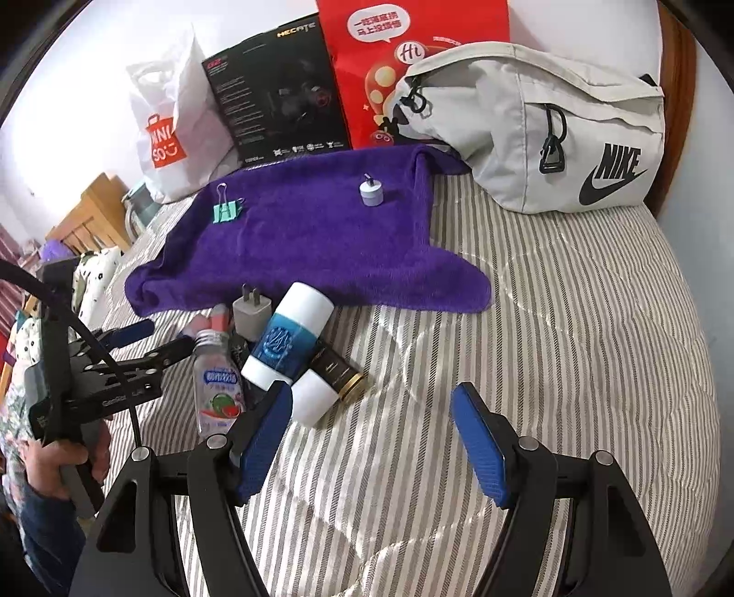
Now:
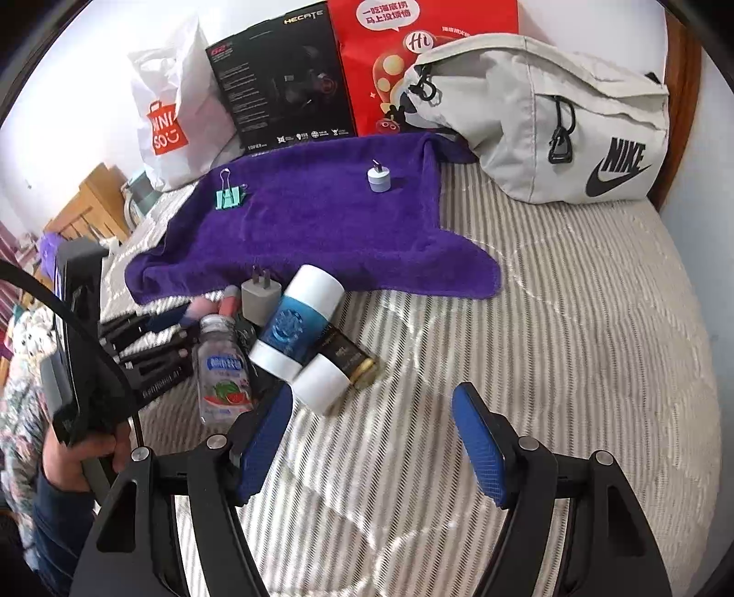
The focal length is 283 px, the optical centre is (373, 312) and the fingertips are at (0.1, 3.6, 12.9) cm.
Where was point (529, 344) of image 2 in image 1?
[519, 357]
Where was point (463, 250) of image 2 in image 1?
[452, 266]
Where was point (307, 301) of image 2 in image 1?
[296, 319]
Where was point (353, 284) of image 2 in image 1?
[344, 300]
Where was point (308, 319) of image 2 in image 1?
[298, 336]
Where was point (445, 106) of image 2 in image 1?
[435, 118]
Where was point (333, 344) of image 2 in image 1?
[323, 359]
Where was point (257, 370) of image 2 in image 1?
[250, 385]
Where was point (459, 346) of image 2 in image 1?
[448, 361]
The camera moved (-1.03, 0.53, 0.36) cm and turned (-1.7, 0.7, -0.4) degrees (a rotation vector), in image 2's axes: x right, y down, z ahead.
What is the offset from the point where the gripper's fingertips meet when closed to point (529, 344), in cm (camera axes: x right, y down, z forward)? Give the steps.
In image 1: (519, 357)
Lens distortion: too large to triangulate
Depth by eye ≈ 18.2 cm
Right of the camera ≈ 11.4 cm
Down from the camera ≈ 2.3 cm
From the fingertips = (right, down, depth) − fingertips = (11.4, 2.3, 18.2) − (0.1, 3.6, 12.9) = (11.3, -1.3, 5.3) cm
Between the fingers? no
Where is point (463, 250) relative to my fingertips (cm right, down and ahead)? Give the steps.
In image 1: (452, 266)
Lens distortion: too large to triangulate
Depth by eye ≈ 19.0 cm
Right of the camera ≈ 6.4 cm
Down from the camera ≈ -4.4 cm
From the fingertips = (right, down, depth) − fingertips = (6.4, -4.4, 19.0) − (0.1, 3.6, 12.9) = (6.3, -8.0, 6.1) cm
Between the fingers? no
